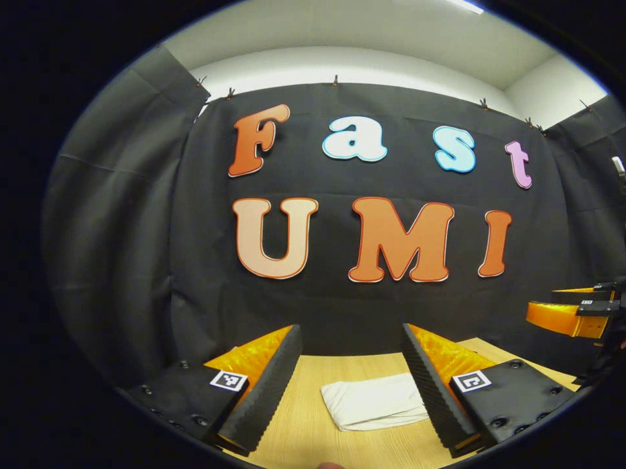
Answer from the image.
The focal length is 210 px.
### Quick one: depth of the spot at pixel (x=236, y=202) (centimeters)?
~52.6 cm.

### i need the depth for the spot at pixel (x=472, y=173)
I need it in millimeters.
~447 mm.

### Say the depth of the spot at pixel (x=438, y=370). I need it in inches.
~2.5 in.

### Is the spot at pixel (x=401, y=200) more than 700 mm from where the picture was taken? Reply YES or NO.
NO.

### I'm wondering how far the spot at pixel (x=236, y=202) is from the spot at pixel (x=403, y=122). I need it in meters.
~0.522 m.

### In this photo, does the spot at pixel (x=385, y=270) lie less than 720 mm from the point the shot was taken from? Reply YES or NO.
YES.

